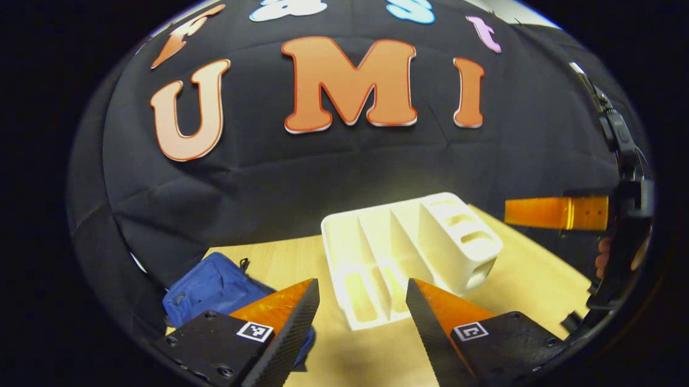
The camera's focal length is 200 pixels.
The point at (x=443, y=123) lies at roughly 0.468 metres from the camera.
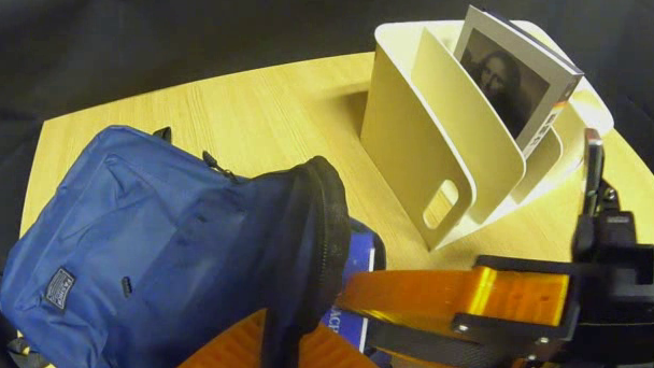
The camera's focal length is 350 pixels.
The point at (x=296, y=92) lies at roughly 0.577 metres from the camera.
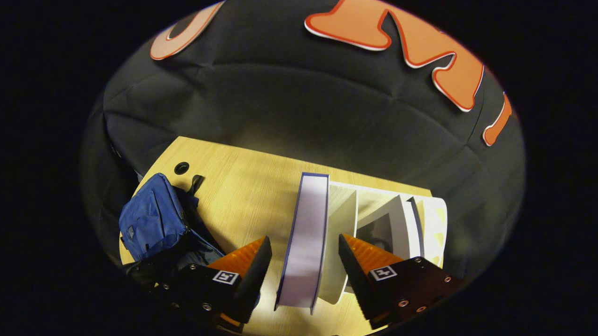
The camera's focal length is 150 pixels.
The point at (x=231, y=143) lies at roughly 0.427 metres from the camera.
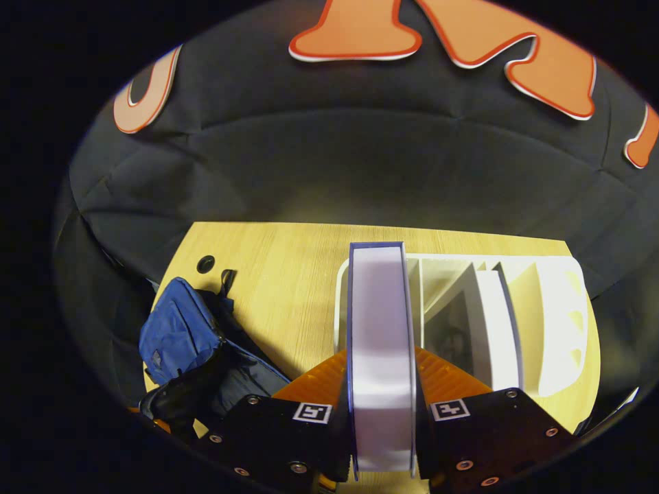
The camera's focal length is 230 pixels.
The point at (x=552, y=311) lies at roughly 0.150 metres from the camera.
